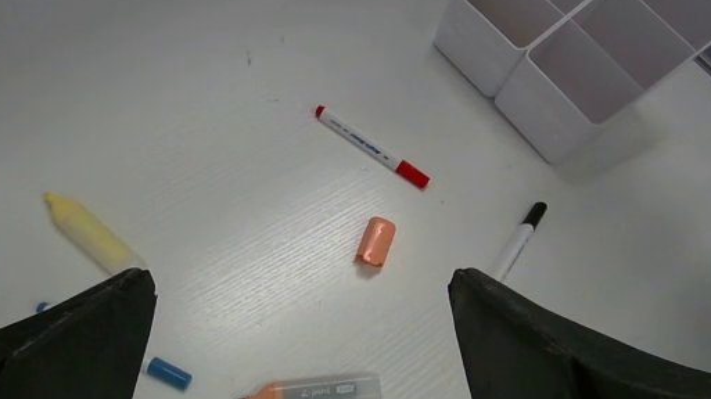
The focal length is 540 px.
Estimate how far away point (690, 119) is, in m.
0.58
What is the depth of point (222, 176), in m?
0.46
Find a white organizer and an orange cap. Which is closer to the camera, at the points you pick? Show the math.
White organizer: pixel (562, 39), depth ≈ 49.2 cm
Orange cap: pixel (377, 238), depth ≈ 44.3 cm
Comparison: 44.3 < 49.2
Answer: orange cap
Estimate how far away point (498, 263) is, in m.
0.46
